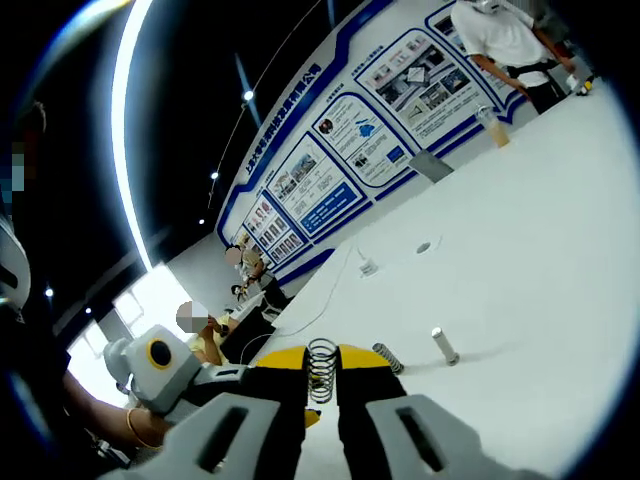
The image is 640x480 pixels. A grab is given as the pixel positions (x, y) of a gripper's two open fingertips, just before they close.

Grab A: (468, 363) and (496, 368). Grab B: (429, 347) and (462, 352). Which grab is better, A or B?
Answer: B

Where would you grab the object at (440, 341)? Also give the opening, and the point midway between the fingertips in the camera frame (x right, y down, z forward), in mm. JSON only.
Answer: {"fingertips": [[435, 345], [458, 350]], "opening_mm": 33, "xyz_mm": [130, 107, 177]}

